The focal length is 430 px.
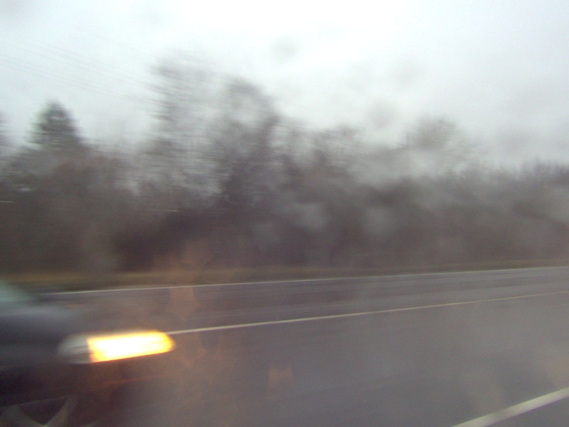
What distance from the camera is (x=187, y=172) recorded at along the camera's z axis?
20.1 metres

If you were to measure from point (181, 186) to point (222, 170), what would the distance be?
2765 mm

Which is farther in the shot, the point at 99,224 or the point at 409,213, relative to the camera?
the point at 409,213

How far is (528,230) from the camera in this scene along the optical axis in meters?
34.3

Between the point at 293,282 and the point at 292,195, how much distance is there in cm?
1109

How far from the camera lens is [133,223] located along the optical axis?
19014mm

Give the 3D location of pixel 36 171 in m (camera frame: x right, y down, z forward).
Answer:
(-9.26, -1.52, 15.43)

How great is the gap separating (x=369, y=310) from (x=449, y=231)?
20845 millimetres

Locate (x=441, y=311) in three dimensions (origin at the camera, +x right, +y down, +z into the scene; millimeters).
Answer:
(2829, 1714, 7868)

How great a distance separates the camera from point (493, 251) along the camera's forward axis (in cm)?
3112

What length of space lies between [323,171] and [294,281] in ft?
33.4

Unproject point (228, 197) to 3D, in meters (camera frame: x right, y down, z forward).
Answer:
(-2.76, -0.72, 20.71)

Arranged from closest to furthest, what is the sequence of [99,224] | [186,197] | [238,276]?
[238,276], [99,224], [186,197]

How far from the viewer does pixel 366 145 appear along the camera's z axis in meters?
25.7

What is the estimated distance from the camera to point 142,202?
1869 centimetres

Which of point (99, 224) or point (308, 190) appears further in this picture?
point (308, 190)

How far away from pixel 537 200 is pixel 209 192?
29.7 m

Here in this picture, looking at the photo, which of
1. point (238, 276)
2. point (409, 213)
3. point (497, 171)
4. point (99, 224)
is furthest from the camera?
point (497, 171)

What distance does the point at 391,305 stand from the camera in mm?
8096

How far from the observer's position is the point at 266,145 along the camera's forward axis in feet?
61.0

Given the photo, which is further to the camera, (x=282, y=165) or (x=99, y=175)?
(x=282, y=165)

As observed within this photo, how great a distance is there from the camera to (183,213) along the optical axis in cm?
1846

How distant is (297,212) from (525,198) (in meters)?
25.5
